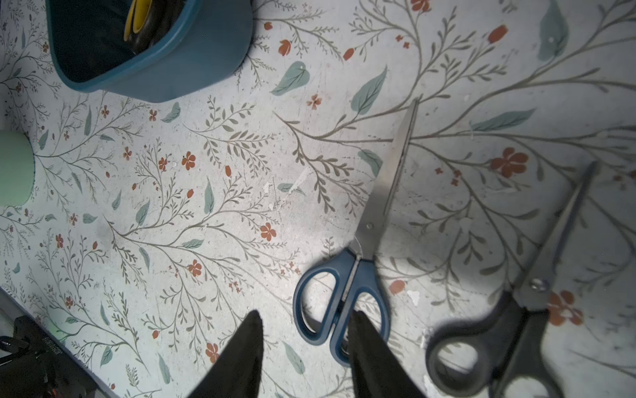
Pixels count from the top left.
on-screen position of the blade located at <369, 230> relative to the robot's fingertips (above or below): Above.
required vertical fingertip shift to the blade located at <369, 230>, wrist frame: 2 millimetres up.
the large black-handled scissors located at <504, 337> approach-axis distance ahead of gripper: 14 millimetres.
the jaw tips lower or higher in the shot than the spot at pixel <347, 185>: Lower.
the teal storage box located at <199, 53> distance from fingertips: 170 millimetres.
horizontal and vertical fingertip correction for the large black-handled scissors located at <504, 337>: 106 millimetres right; 31 millimetres down.
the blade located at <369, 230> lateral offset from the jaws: 40 millimetres right.
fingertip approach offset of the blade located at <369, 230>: 61 millimetres.
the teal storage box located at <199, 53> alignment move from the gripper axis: 76 millimetres left; 101 millimetres up.
